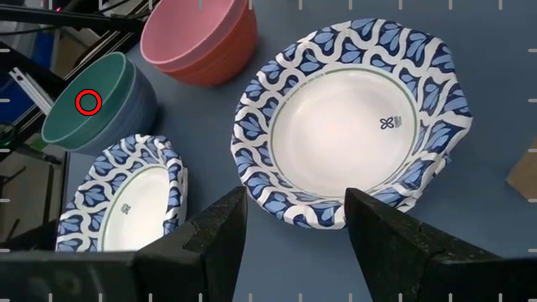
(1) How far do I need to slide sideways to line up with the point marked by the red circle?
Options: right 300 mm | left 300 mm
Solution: left 300 mm
